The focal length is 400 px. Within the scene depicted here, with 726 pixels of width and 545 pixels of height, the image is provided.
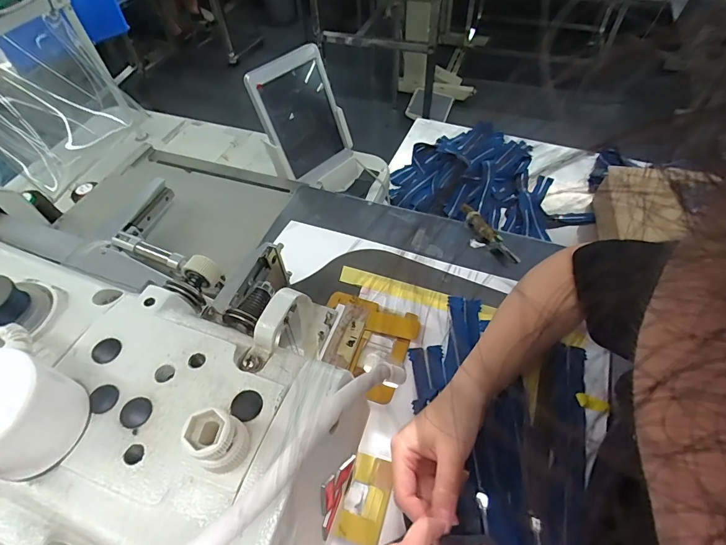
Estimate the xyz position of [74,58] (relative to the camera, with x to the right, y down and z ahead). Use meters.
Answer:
(-0.552, -0.409, 0.765)

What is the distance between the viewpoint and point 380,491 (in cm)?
36.6

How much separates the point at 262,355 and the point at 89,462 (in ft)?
0.243

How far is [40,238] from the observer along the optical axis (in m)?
0.512

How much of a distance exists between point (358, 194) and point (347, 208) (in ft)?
0.722

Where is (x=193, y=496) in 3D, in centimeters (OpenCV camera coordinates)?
(-6.1, 8.1, 14.5)

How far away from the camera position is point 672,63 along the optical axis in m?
2.003

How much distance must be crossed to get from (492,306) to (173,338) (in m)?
0.388

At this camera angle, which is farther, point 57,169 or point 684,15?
point 684,15

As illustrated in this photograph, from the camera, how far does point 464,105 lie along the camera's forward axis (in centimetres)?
216.7

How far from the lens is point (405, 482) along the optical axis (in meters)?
0.320

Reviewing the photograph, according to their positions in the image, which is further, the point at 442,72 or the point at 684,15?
the point at 442,72

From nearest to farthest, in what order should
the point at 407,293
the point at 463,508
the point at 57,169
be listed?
the point at 463,508 < the point at 407,293 < the point at 57,169

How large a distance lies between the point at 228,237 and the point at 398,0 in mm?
1813

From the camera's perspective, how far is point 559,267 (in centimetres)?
42.8

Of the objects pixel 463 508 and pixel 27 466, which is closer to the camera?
pixel 27 466

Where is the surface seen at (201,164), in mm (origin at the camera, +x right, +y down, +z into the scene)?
(-277, -186, 687)

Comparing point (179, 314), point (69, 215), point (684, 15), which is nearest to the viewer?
point (179, 314)

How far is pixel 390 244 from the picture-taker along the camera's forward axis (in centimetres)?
54.8

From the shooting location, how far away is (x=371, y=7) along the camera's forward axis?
197.5 centimetres

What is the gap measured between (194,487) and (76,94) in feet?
2.836

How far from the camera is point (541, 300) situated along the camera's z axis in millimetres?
414

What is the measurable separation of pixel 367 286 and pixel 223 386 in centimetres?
34.6
